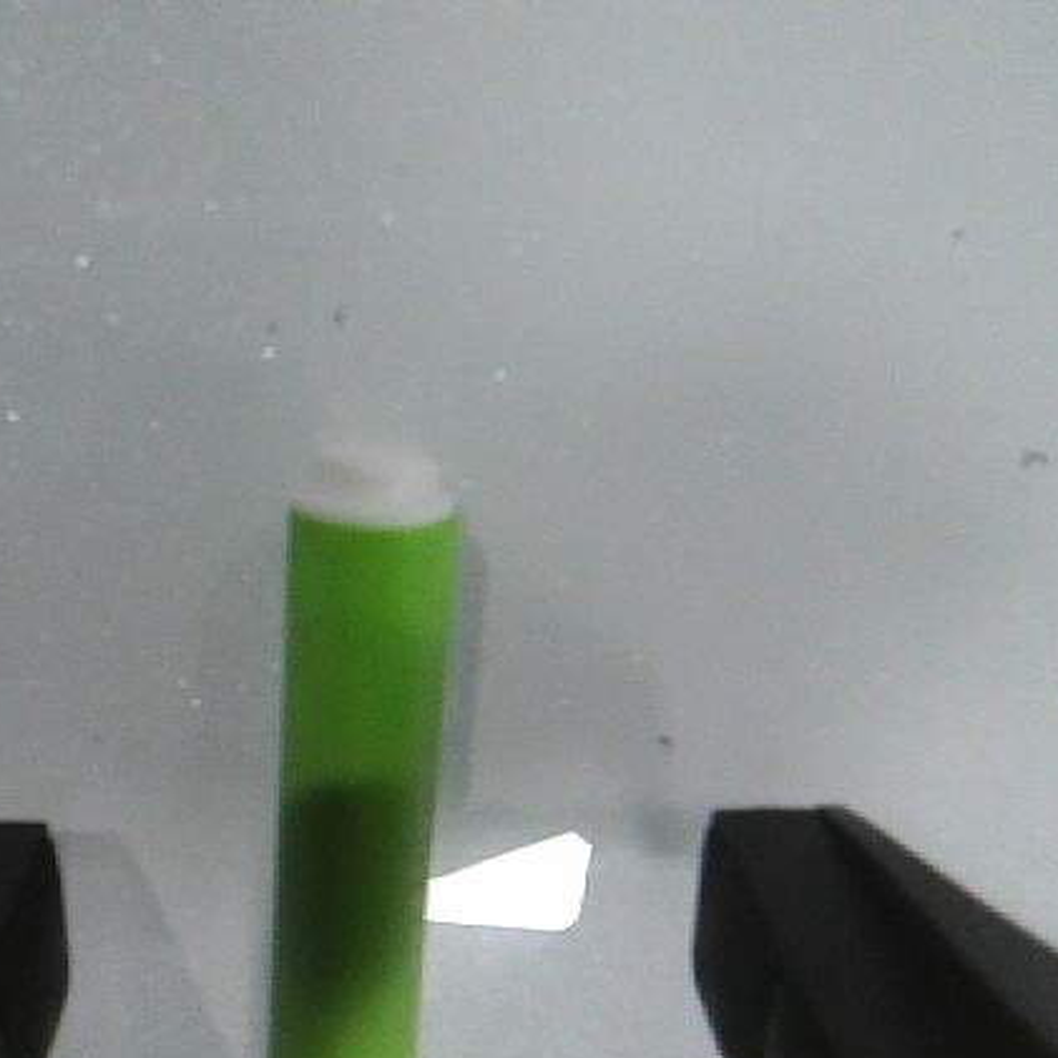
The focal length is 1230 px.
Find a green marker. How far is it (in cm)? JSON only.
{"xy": [375, 529], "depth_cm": 10.8}
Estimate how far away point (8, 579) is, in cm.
12.2
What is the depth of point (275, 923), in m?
0.128
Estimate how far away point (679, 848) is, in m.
0.131
